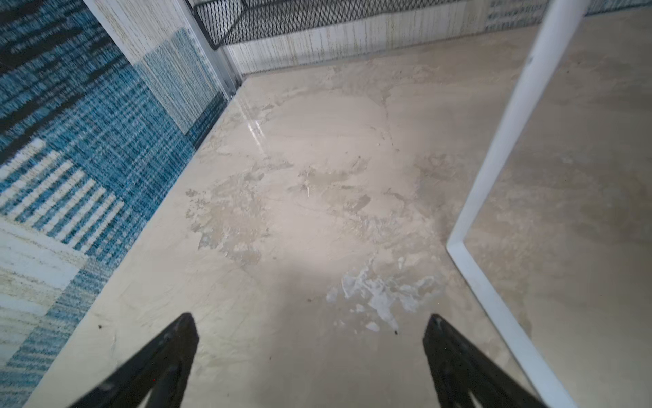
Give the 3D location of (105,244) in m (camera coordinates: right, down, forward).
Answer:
(-0.259, 0.056, 0.285)

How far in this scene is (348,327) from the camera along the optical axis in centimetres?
15.1

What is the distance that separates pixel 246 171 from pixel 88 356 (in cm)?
20.2

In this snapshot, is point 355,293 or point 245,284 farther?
point 245,284

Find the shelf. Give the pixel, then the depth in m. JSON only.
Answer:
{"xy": [501, 141], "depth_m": 0.092}

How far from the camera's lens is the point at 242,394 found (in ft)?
0.475

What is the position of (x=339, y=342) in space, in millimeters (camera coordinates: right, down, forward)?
(17, 88, 148)

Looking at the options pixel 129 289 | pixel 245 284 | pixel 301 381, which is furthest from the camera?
pixel 129 289

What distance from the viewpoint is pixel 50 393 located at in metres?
0.175

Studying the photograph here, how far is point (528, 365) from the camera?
119 millimetres

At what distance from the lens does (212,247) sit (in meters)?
0.219

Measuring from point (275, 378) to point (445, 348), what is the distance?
4.24 inches

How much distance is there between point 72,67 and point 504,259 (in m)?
0.439

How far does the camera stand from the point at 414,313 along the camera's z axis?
14.6 centimetres

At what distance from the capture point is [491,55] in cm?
28.3

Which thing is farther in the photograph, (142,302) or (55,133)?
(55,133)

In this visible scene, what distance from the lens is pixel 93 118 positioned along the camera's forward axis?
0.270 meters

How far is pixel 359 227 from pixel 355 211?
1.5 cm
